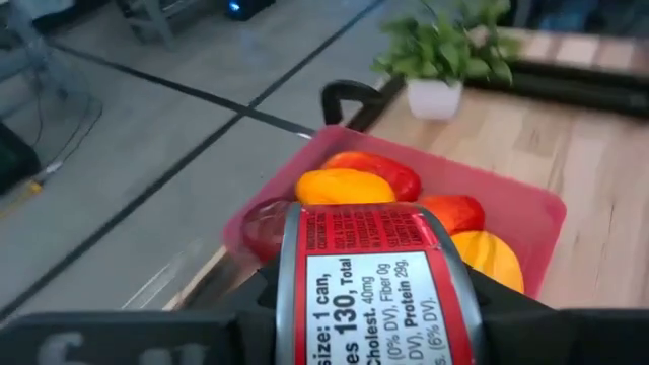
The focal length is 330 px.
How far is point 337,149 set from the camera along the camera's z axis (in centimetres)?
38.9

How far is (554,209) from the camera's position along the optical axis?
0.267 meters

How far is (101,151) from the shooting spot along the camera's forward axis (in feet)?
7.125

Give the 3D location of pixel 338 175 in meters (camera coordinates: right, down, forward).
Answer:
(0.011, -0.009, 0.304)

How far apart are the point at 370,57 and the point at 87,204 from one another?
6.669 feet

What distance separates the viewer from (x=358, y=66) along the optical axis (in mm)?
2313

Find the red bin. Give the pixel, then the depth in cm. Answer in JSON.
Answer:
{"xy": [537, 218], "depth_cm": 27.9}

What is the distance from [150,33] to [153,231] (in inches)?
110.63

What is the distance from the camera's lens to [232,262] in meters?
0.350

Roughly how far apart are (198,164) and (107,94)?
5.125 feet

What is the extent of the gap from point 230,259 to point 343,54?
2.394m

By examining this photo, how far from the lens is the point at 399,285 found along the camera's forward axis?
6.8cm

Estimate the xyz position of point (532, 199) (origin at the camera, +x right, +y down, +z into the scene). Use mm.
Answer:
(177, 12, 279)

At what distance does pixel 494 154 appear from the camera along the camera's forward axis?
1.324ft

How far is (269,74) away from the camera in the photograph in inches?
97.62

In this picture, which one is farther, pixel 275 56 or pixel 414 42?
pixel 275 56

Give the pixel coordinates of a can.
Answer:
[370,289]

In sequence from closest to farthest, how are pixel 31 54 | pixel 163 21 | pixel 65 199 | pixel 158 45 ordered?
pixel 65 199, pixel 31 54, pixel 163 21, pixel 158 45

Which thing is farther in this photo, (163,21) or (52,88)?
(163,21)
